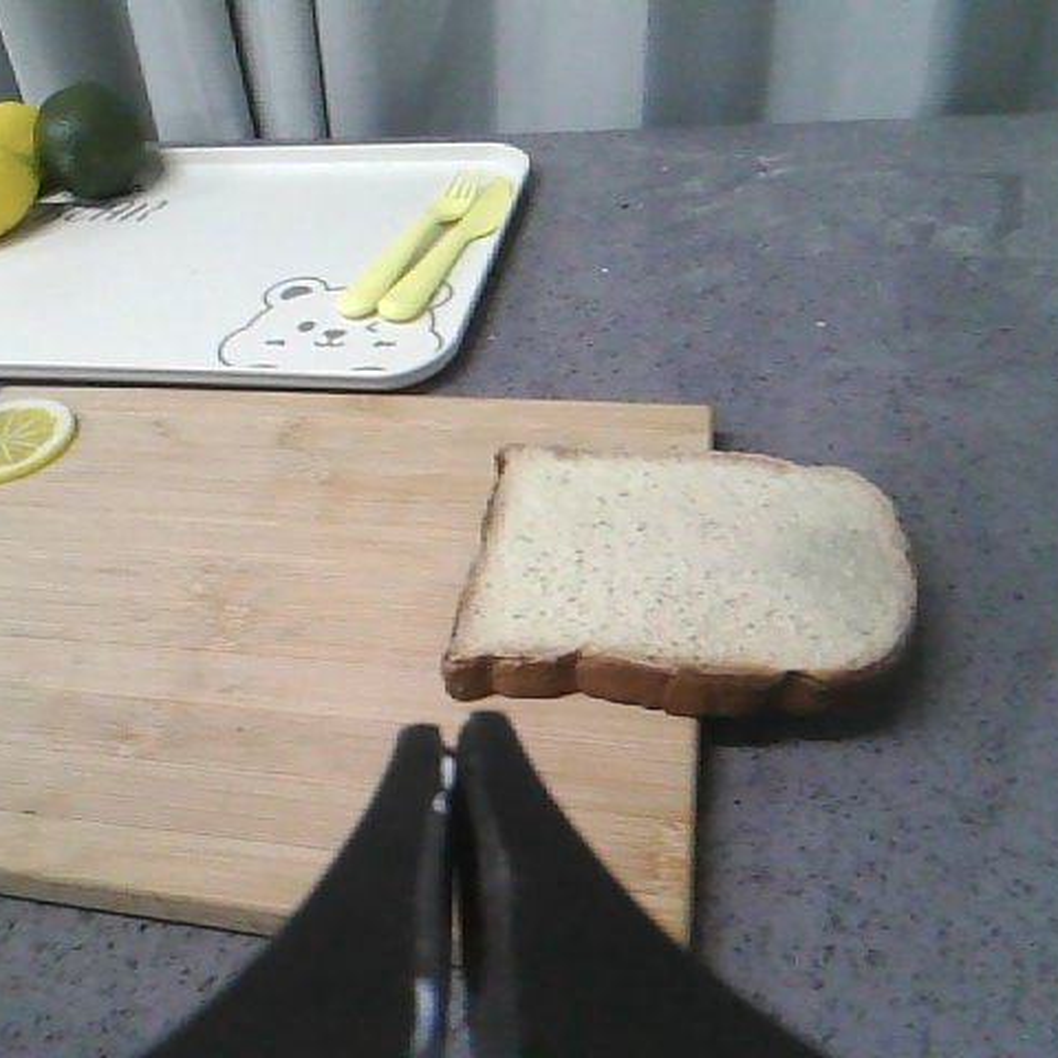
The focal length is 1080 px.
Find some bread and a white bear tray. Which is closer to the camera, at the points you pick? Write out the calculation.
Bread: at (713, 583), depth ≈ 33.7 cm
White bear tray: at (199, 281), depth ≈ 60.8 cm
Depths: 33.7 < 60.8
Answer: bread
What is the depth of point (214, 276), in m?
0.61
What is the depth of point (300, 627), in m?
0.37
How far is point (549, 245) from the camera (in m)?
0.60
